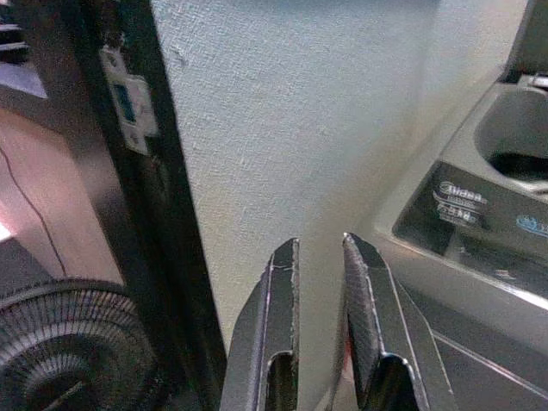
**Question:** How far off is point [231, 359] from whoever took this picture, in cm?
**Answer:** roughly 6.9 centimetres

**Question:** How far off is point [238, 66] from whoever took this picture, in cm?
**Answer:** roughly 30.2 centimetres

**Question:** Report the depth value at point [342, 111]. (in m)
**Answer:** roughly 0.470 metres

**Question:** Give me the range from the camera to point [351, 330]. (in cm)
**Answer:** roughly 8.4 centimetres

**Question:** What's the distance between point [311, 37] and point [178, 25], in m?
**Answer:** roughly 0.168 metres

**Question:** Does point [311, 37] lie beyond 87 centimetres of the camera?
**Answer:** nope

